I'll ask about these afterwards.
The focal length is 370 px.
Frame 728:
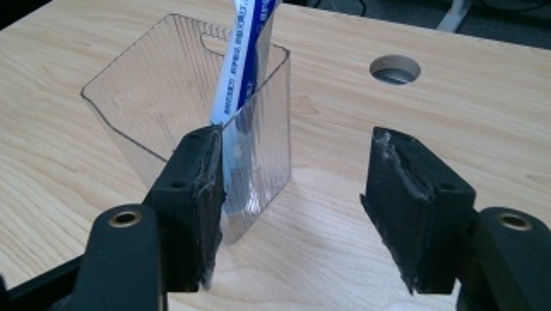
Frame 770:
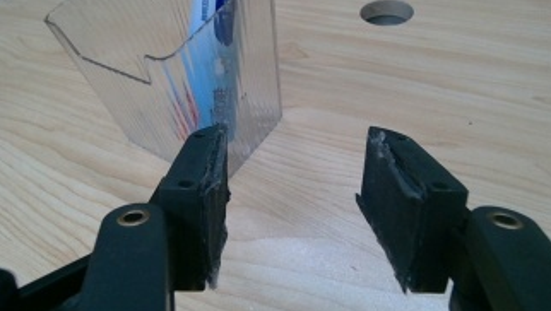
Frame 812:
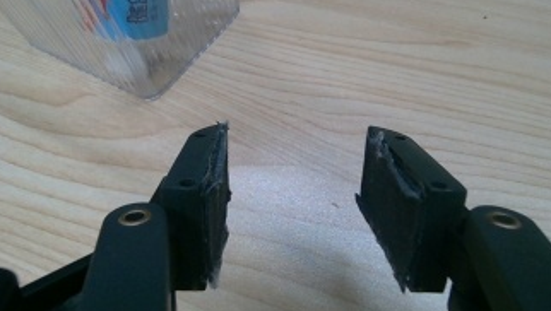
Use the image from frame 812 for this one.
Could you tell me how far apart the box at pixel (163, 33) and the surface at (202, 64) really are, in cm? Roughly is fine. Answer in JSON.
{"value_cm": 3}
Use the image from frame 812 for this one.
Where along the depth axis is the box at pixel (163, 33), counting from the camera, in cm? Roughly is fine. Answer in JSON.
{"value_cm": 16}
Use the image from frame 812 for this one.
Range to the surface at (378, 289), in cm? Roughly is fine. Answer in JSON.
{"value_cm": 13}
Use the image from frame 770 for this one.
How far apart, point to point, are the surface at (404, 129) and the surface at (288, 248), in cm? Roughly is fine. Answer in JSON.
{"value_cm": 12}
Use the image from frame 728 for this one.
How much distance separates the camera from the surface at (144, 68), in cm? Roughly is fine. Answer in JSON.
{"value_cm": 26}
